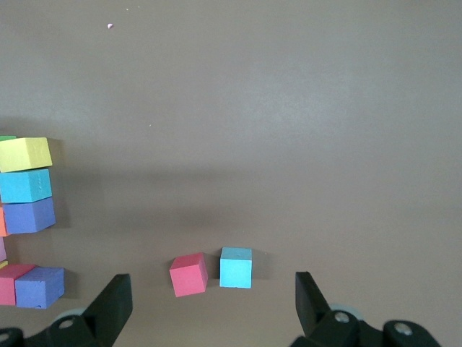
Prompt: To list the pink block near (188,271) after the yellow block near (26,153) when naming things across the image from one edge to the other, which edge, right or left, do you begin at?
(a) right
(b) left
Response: (b) left

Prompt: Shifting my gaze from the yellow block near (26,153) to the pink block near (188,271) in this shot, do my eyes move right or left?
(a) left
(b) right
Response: (b) right

